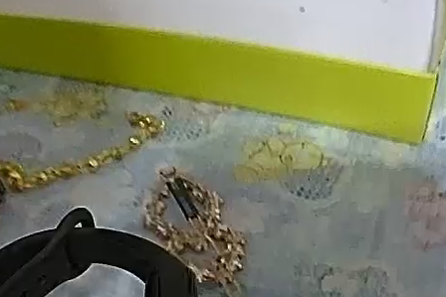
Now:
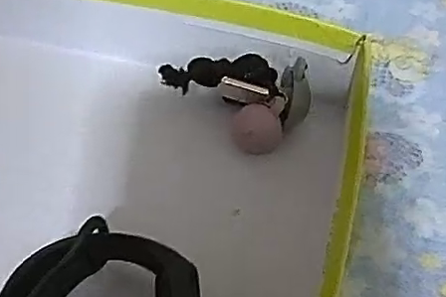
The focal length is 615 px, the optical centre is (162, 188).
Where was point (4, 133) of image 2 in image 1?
out of view
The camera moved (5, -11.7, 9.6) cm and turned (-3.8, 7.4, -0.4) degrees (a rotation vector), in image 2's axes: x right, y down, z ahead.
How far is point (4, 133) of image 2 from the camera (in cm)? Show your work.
Match in image 1: out of view, so can't triangulate
Depth by eye: about 20.4 cm
